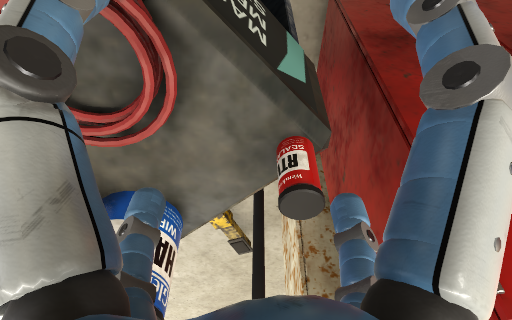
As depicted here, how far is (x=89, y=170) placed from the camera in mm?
55

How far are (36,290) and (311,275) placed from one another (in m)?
1.124

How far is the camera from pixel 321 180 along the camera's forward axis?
1.408 metres

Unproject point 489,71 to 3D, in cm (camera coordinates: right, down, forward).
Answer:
(3.9, -1.5, 5.6)

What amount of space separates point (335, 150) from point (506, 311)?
0.750m

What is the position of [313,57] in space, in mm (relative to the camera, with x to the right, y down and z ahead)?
(243, -434, 1426)

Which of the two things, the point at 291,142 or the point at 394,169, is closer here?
the point at 291,142

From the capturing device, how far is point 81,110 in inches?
15.60

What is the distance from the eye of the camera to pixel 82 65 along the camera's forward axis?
376mm

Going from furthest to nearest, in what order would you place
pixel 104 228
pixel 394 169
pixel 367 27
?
pixel 367 27
pixel 394 169
pixel 104 228

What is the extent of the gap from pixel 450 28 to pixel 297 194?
0.308m

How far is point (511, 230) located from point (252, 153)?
0.351 m

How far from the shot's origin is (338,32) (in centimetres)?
109.0

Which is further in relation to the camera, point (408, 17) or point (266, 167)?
point (266, 167)

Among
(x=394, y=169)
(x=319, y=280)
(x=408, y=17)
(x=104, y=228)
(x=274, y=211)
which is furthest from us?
(x=274, y=211)

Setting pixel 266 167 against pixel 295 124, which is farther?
pixel 266 167

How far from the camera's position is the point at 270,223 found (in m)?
2.204

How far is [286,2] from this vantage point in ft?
2.981

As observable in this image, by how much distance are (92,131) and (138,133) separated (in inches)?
2.02

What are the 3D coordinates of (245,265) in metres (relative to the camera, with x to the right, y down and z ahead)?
(-0.080, 0.801, 2.559)

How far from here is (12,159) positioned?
0.047m

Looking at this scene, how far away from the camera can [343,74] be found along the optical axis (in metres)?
1.015
